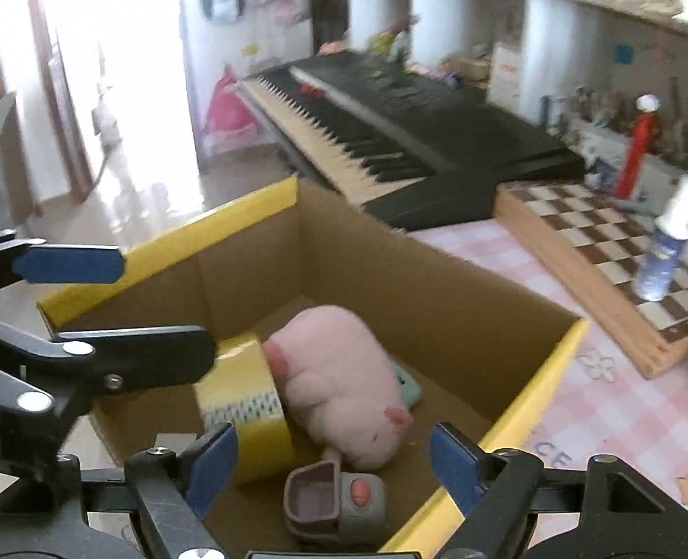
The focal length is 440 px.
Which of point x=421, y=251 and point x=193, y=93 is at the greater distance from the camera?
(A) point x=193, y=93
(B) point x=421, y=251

(A) point x=193, y=93

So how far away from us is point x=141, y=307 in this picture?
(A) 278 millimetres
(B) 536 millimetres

(A) 278 millimetres

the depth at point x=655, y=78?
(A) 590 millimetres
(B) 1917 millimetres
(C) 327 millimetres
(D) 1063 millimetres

(A) 590 millimetres

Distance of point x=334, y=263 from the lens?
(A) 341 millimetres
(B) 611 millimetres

(A) 341 millimetres

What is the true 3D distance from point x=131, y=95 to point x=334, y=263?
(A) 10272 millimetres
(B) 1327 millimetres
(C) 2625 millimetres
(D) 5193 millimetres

(C) 2625 millimetres

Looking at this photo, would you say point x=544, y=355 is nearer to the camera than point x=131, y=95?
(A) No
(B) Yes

(B) Yes

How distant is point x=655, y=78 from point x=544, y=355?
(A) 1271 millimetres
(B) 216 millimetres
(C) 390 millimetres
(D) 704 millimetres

(D) 704 millimetres

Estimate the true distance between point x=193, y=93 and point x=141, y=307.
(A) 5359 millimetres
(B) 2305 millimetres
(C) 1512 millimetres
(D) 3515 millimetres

(B) 2305 millimetres

